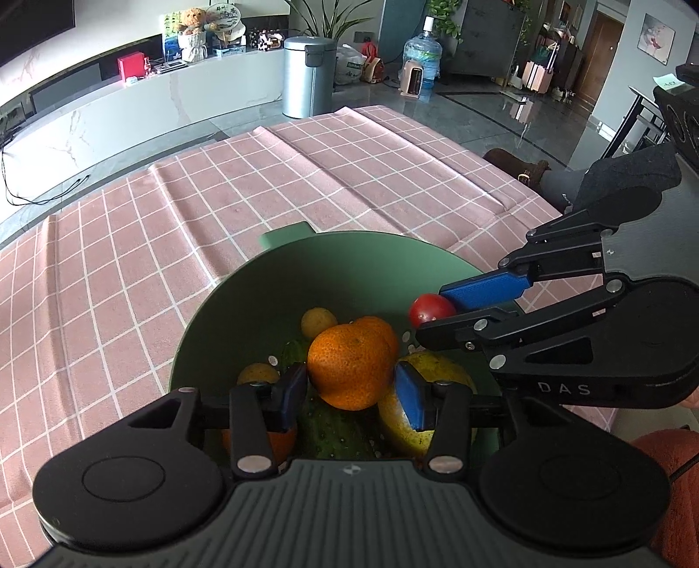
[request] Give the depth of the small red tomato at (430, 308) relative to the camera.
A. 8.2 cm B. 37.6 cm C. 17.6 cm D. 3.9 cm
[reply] C
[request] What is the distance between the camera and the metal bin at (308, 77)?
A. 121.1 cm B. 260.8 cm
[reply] A
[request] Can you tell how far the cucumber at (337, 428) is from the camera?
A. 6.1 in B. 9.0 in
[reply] A
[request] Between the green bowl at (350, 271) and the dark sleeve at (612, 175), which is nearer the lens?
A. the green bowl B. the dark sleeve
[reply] A
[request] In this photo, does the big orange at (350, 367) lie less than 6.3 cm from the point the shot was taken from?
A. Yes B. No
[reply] B
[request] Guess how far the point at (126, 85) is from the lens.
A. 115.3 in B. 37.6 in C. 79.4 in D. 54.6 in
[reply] B
